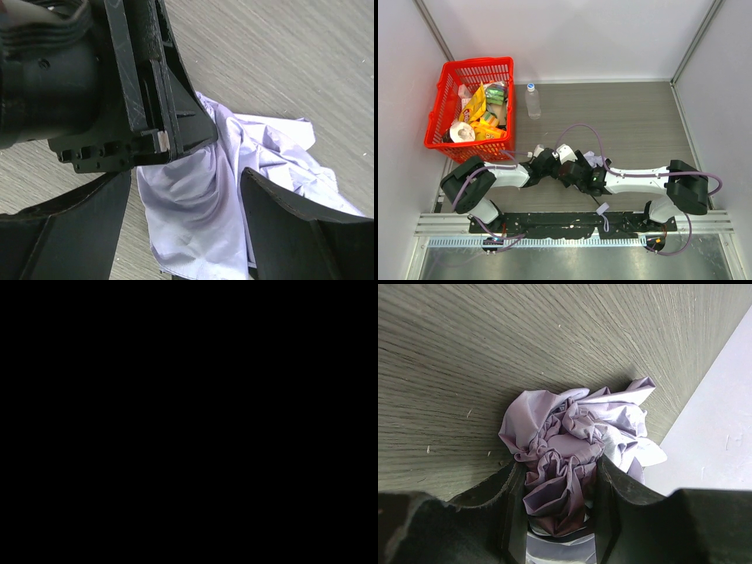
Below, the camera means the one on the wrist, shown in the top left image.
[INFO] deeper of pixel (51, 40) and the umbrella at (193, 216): the umbrella at (193, 216)
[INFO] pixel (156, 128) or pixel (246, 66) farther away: pixel (246, 66)
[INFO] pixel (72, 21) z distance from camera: 8.4 cm
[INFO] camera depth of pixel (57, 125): 9.0 cm
